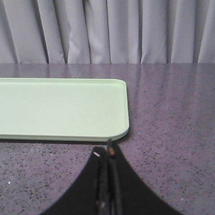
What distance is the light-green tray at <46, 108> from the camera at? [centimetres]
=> Around 40.4 centimetres.
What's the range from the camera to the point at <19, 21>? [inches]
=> It's about 27.5 inches away.
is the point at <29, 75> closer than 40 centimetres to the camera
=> no
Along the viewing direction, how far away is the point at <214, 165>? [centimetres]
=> The depth is 26.1 centimetres.
